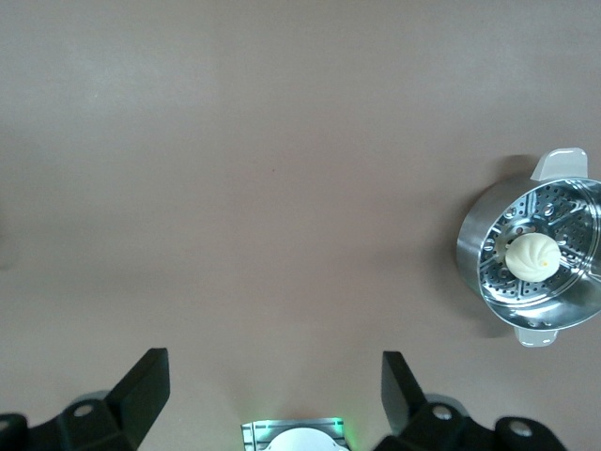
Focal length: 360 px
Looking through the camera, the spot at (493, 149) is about 56 cm away.
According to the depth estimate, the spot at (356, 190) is 57 cm from the camera.
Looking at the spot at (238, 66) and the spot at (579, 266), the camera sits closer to the spot at (238, 66).
